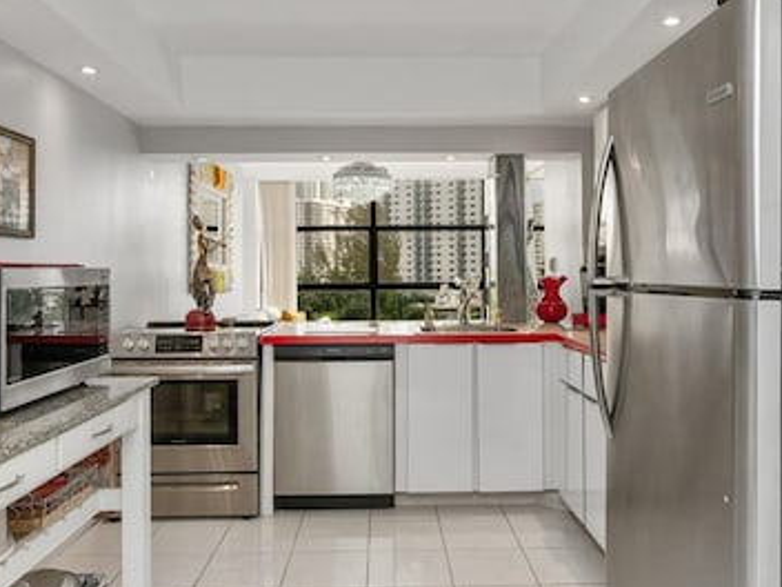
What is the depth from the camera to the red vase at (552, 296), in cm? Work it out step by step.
Opposite edges: (552, 274), (552, 325)
Physical size parallel to the image plane ≈ 30.3 cm
Size in the image = 325 − 274 = 51 px
Focal length ≈ 780 px
Depth = focal length × physical size / size in the image = 780 × 30.3 / 51 = 463.4 cm
